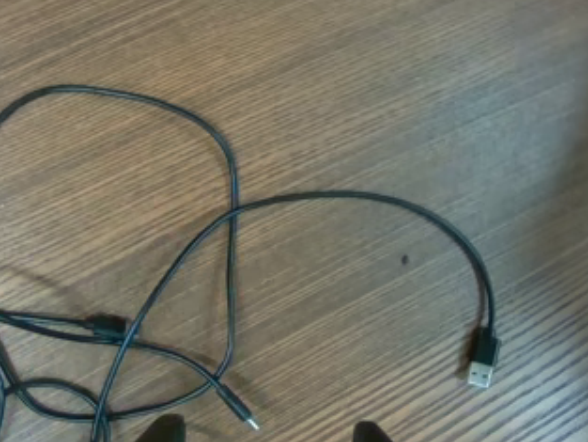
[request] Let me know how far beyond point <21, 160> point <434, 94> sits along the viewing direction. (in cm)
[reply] 6.4
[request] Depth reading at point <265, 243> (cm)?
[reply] 33.4
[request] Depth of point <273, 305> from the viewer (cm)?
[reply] 33.4
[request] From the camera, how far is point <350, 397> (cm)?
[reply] 34.3
